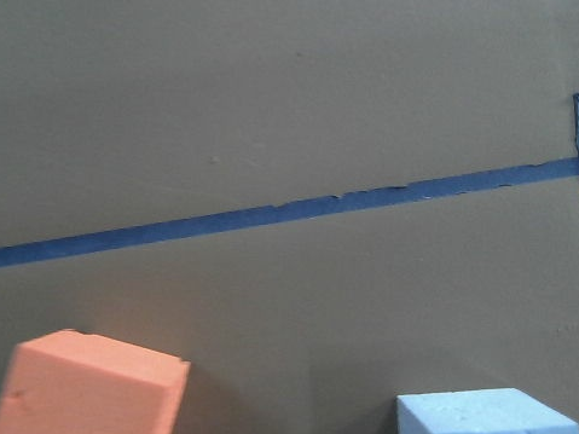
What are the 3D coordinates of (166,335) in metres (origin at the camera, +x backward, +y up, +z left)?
(-0.256, -0.054, 0.056)

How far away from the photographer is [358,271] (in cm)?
25.9

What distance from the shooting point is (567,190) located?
0.26 meters

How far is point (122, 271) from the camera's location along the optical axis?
0.26m

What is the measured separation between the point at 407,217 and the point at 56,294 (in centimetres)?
16.6

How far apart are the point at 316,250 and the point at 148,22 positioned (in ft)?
0.43

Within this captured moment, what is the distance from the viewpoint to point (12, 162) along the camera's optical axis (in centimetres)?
25.8

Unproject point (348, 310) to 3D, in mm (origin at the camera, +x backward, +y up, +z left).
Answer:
(-257, -43, -27)

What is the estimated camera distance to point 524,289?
260 mm

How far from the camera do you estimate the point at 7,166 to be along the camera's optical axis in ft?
0.85

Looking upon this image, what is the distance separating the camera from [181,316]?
25.7cm

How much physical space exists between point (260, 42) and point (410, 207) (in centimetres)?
10.4

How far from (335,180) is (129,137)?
0.10m

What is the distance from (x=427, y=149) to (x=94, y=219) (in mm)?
157

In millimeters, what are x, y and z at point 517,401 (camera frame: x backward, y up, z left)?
(-241, -79, -97)

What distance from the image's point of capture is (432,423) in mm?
218

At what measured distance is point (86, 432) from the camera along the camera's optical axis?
20.9 centimetres

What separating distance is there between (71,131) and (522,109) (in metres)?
0.21
